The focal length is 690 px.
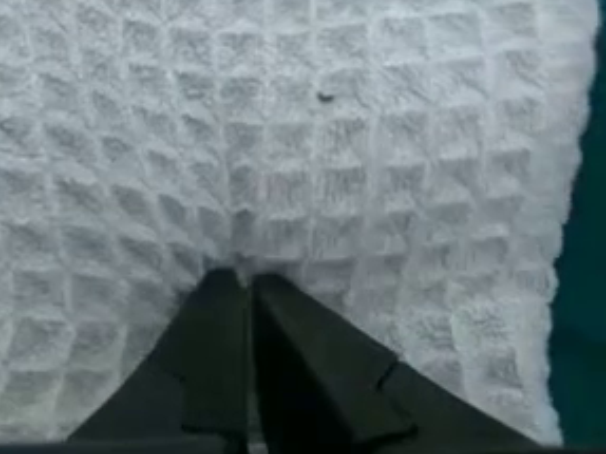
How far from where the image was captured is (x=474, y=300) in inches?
4.55

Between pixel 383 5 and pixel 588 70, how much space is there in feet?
0.108

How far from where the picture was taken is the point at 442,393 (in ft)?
0.236

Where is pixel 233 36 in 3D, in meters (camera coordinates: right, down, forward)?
(-0.011, -0.029, 0.102)

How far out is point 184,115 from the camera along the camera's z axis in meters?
0.102

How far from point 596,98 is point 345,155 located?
0.058 m

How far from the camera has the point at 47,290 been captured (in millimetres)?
96

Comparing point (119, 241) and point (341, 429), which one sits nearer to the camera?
point (341, 429)

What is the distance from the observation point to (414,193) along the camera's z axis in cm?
10.8

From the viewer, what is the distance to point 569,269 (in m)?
0.134

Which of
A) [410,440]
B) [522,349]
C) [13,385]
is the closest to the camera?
[410,440]

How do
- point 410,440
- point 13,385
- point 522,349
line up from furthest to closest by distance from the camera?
point 522,349, point 13,385, point 410,440

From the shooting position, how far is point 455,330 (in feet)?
0.371

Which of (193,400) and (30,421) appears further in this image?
(30,421)

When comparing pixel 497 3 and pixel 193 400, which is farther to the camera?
pixel 497 3

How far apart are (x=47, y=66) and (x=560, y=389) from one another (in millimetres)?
104

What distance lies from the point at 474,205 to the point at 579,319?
0.121 feet

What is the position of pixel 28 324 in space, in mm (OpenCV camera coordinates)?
(-40, 14, 95)

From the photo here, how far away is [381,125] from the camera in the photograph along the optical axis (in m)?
0.105

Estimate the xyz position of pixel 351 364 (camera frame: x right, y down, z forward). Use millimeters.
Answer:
(5, 15, 76)

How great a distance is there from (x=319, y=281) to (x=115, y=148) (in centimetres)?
3.7

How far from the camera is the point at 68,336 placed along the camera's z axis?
0.321 ft
